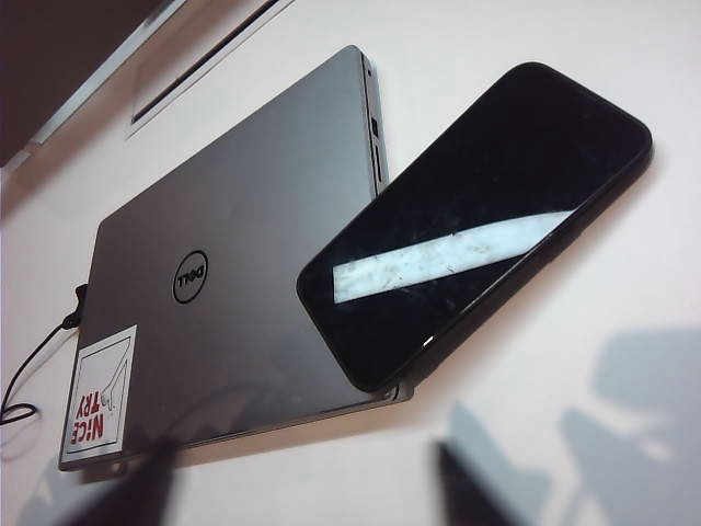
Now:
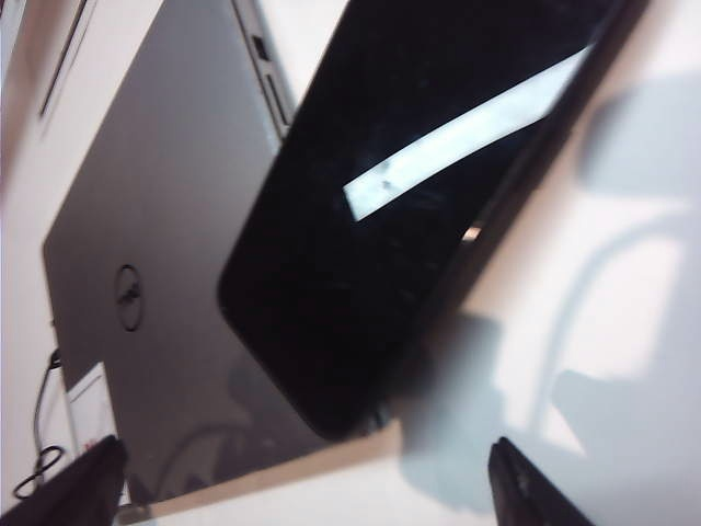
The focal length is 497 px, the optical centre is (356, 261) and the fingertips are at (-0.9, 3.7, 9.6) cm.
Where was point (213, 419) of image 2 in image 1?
[246, 379]
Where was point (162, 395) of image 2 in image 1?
[197, 357]
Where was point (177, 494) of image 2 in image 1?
[184, 442]
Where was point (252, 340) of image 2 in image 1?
[318, 315]
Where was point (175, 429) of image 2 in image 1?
[202, 386]
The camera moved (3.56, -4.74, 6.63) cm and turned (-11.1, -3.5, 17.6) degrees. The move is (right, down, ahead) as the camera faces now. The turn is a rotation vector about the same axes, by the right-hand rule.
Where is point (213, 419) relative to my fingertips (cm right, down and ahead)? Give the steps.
Same point in image 1: (246, 379)
Lens distortion: small
Corrected for the turn = (246, 379) rotated by (11.1, 3.5, -17.6) degrees = (305, 303)
Disparity in y = 303 - 419 = -116 px
Pixels from centre = 303 - 261 = 42 px
Depth = (focal length × move down - pixels from centre × move ahead) / disparity = (497 × (-4.74) - 42 × 6.63) / (-116) = (-2355.78 - 278.46) / (-116) = -2634.24 / (-116) = 22.7 cm
Right of the camera = (x - centre x) × depth / focal length = (213 - 356) × 22.7 / 497 = -6.5 cm
Down from the camera = (y - centre y) × depth / focal length = (419 - 261) × 22.7 / 497 = 7.2 cm
Offset = (right, down, depth) - fingertips = (-6.5, 7.2, 22.7) - (-0.9, 3.7, 9.6) = (-5.6, 3.5, 13.1) cm
Would closing now pinch that exact spot? no
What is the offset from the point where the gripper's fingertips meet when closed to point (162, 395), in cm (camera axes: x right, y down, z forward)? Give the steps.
Same point in image 1: (197, 357)
Lens distortion: small
Corrected for the turn = (197, 357) rotated by (11.1, 3.5, -17.6) degrees = (254, 297)
Disparity in y = 297 - 395 = -98 px
Pixels from centre = 297 - 261 = 36 px
Depth = (focal length × move down - pixels from centre × move ahead) / disparity = (497 × (-4.74) - 36 × 6.63) / (-98) = (-2355.78 - 238.68) / (-98) = -2594.46 / (-98) = 26.5 cm
Right of the camera = (x - centre x) × depth / focal length = (162 - 356) × 26.5 / 497 = -10.3 cm
Down from the camera = (y - centre y) × depth / focal length = (395 - 261) × 26.5 / 497 = 7.1 cm
Offset = (right, down, depth) - fingertips = (-10.3, 7.1, 26.5) - (-0.9, 3.7, 9.6) = (-9.4, 3.4, 16.9) cm
Would closing now pinch that exact spot? no
